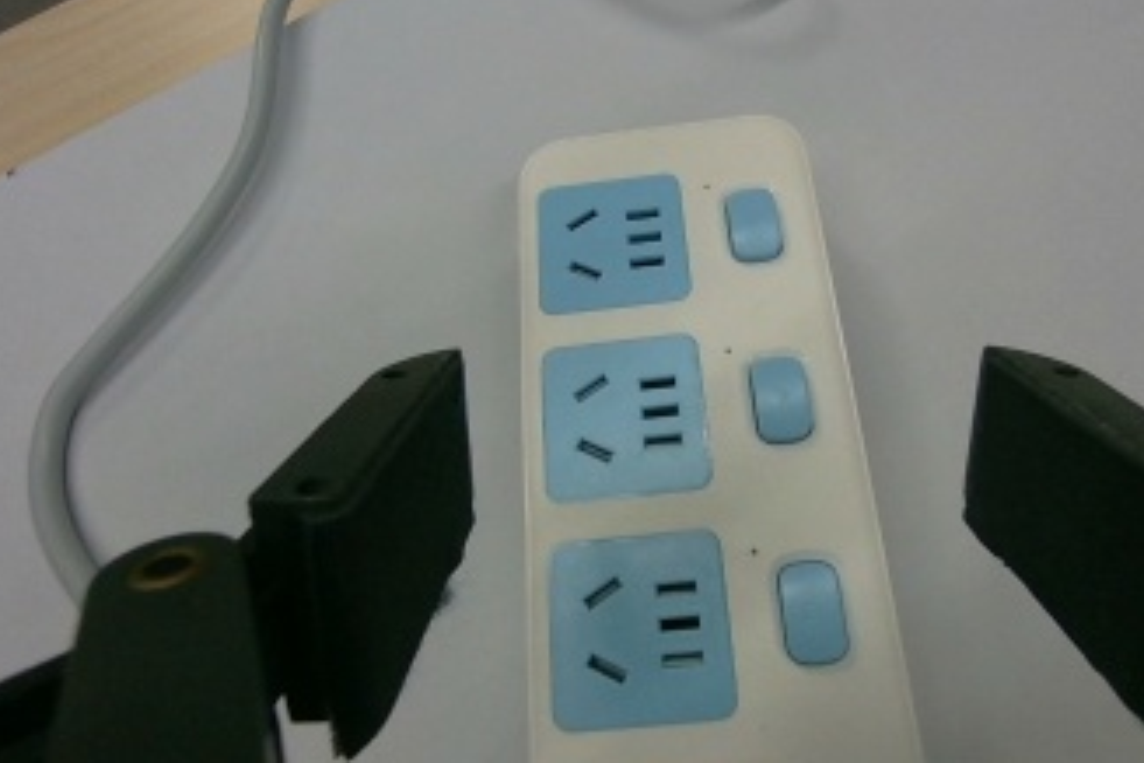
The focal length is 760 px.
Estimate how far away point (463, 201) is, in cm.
22.1
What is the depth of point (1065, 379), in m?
0.089
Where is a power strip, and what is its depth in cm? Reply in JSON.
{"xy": [715, 652], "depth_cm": 14.1}
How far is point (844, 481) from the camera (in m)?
0.152
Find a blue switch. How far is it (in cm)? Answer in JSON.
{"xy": [778, 372], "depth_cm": 16.1}
